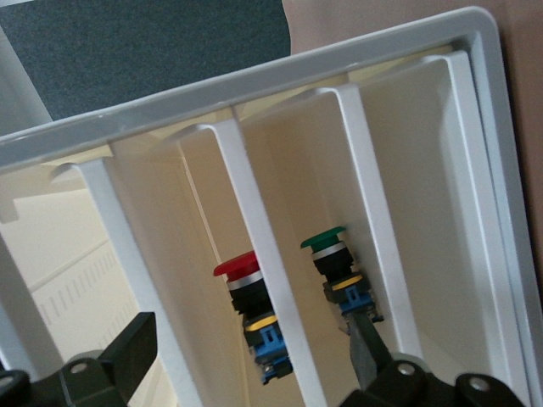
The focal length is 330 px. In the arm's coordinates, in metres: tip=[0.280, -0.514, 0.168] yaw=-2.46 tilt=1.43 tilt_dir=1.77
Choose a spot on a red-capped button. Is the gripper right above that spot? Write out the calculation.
Red-capped button: pixel (236, 267)
Where the gripper would land: (511, 238)
Error right in the picture ≈ -0.041 m
Error up in the picture ≈ -0.027 m
Picture right, in the arm's axes = (cos(yaw), sin(yaw)) = (cos(-2.46), sin(-2.46)) = (-0.777, -0.630)
Picture up, in the arm's axes = (-sin(yaw), cos(yaw)) = (0.630, -0.777)
Move = error right × picture right + error up × picture up = -0.041 × (-0.777, -0.630) + (-0.027) × (0.630, -0.777) = (0.015, 0.047) m
New position = tip + move = (0.280, -0.514) + (0.015, 0.047) = (0.295, -0.467) m
Distance to move = √(0.015² + 0.047²) = 0.049 m
Lined up (within 0.02 m)? 0.049 ≥ 0.02, so no
